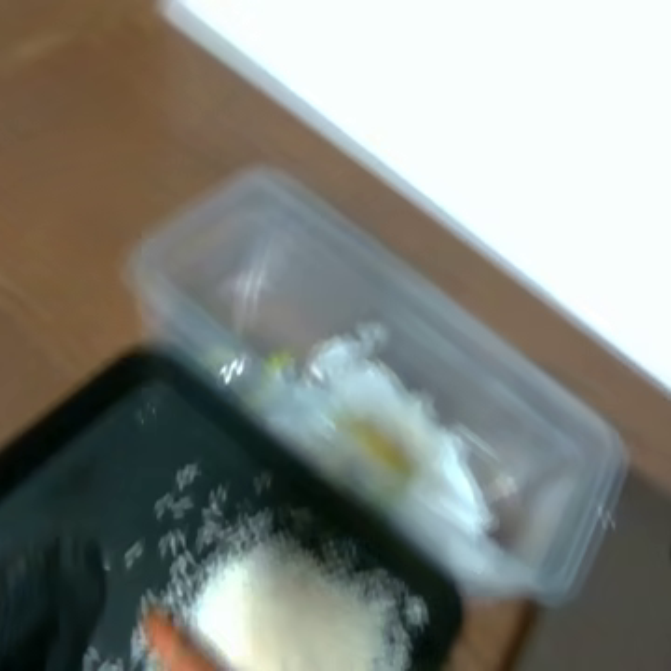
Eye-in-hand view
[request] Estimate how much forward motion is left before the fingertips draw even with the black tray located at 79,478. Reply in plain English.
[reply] Close to 22.3 cm.
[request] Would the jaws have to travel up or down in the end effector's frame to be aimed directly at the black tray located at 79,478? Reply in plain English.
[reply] You'd move down.
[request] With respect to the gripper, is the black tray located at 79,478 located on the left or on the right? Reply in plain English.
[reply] Left, as far as I can tell.
